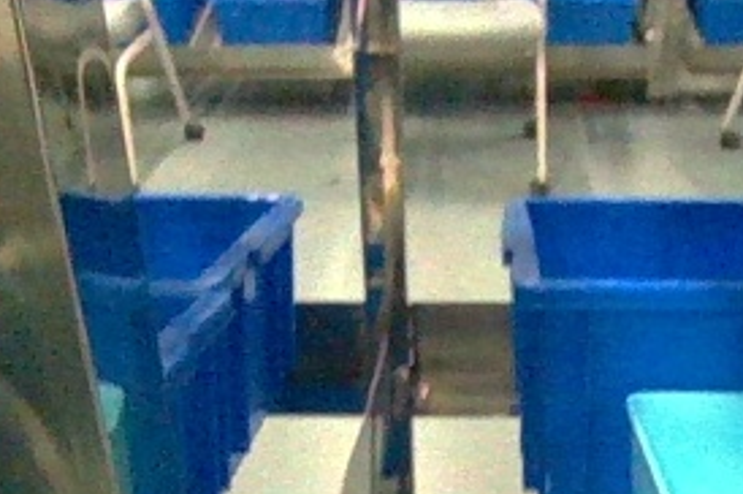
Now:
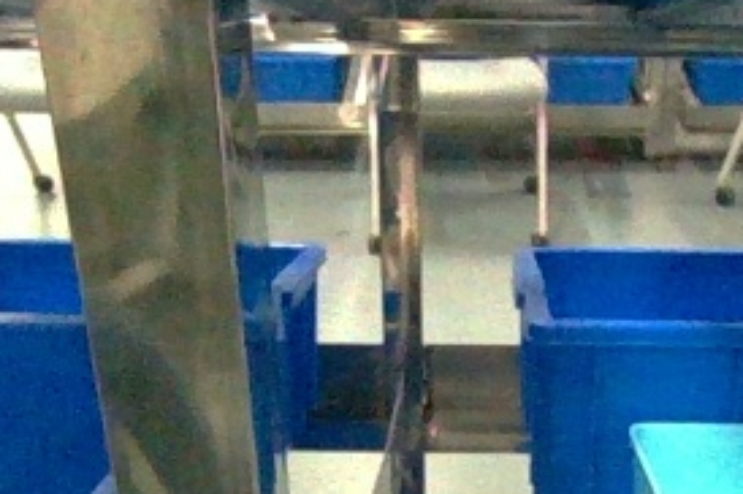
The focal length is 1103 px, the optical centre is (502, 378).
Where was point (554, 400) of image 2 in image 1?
[546, 365]
